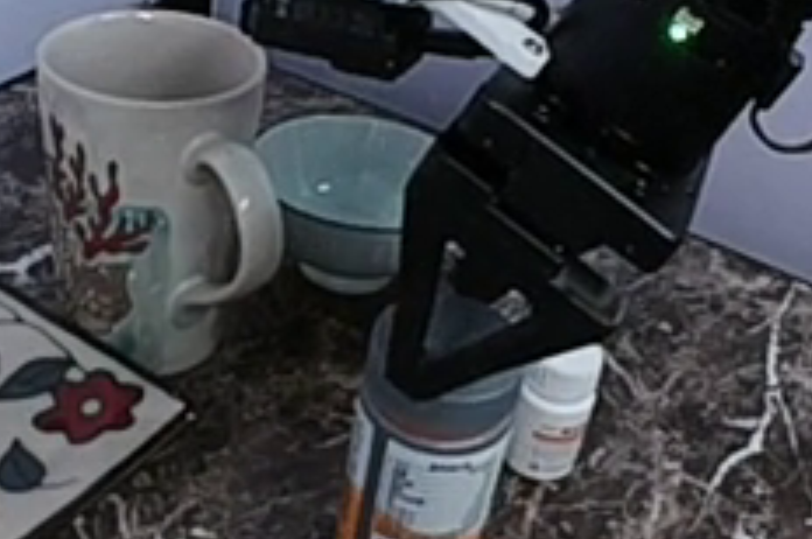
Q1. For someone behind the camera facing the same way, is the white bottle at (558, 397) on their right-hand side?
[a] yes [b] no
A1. [a]

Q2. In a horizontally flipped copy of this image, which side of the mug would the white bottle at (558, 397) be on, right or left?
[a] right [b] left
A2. [b]

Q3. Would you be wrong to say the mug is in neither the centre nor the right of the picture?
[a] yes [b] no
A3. [b]

